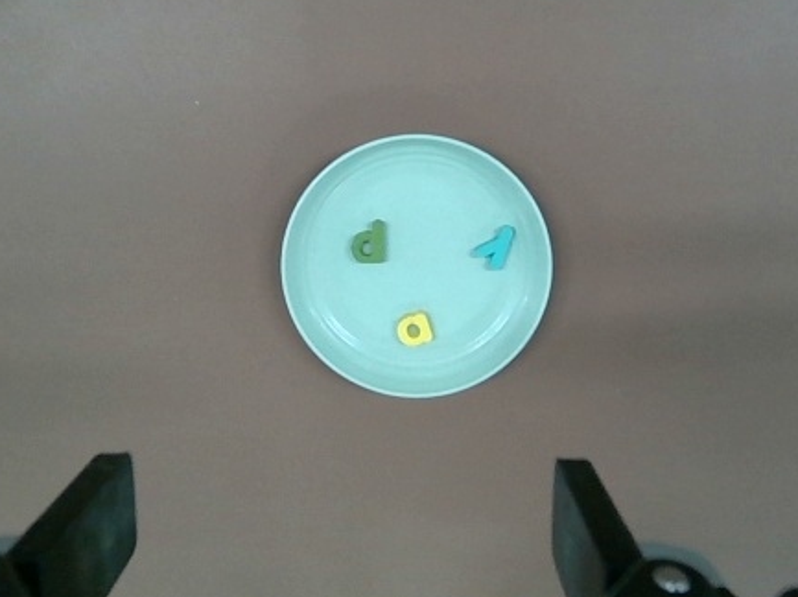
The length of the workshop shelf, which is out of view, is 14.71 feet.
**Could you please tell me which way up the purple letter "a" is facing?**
The letter "a" is actually yellow rather than purple, and it is roughly upright with a slight tilt.

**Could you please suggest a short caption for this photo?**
Small colourful characters on a round plate

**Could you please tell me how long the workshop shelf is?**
The workshop shelf is 14.71 feet long.

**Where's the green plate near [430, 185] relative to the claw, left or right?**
right

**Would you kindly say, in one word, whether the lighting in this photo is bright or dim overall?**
Dim

